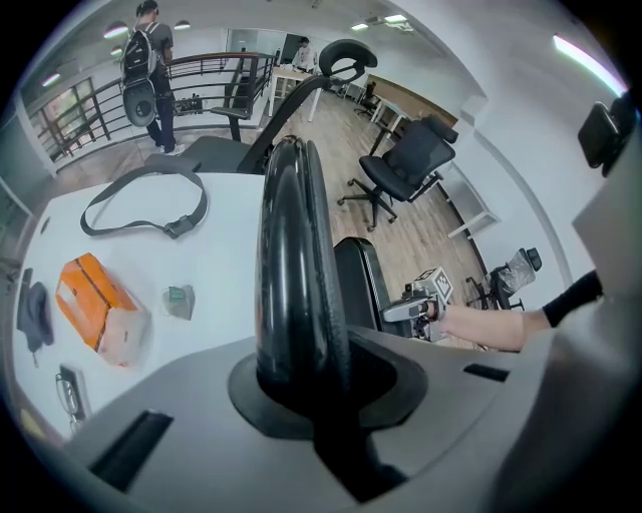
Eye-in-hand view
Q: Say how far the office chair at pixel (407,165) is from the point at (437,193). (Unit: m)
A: 2.02 m
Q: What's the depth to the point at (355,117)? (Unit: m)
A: 3.17 m
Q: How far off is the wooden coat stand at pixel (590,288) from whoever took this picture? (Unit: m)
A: I can't see the wooden coat stand here.
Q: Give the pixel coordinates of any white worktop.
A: (217,285)
